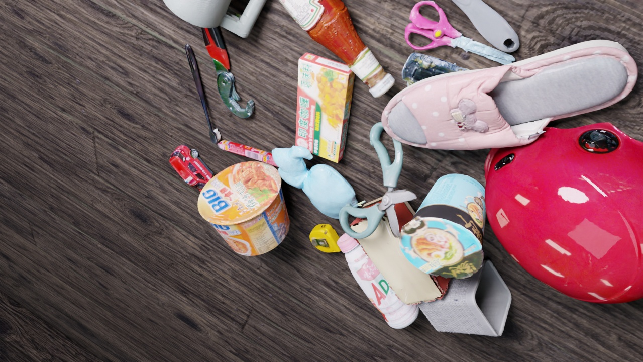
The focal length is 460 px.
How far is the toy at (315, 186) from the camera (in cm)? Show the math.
Opposite edges: (274, 148), (343, 207)
Real size parallel to the image plane ≈ 14.8 cm
Size in pixels = √((343 - 274)² + (207 - 148)²) = 91 px
Depth = focal length × real size / size in pixels = 460 × 14.8 / 91 = 74.8 cm
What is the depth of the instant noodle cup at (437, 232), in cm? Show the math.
Opposite edges: (448, 173), (448, 277)
Real size parallel to the image plane ≈ 14.3 cm
Size in pixels = 277 - 173 = 104 px
Depth = focal length × real size / size in pixels = 460 × 14.3 / 104 = 63.2 cm
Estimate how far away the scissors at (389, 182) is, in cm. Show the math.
Opposite edges: (395, 139), (359, 239)
Real size parallel to the image plane ≈ 15.1 cm
Size in pixels = √((395 - 359)² + (239 - 139)²) = 106 px
Depth = focal length × real size / size in pixels = 460 × 15.1 / 106 = 65.5 cm
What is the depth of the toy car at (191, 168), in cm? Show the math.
Opposite edges: (175, 148), (205, 183)
Real size parallel to the image plane ≈ 9.1 cm
Size in pixels = √((205 - 175)² + (183 - 148)²) = 46 px
Depth = focal length × real size / size in pixels = 460 × 9.1 / 46 = 91.0 cm
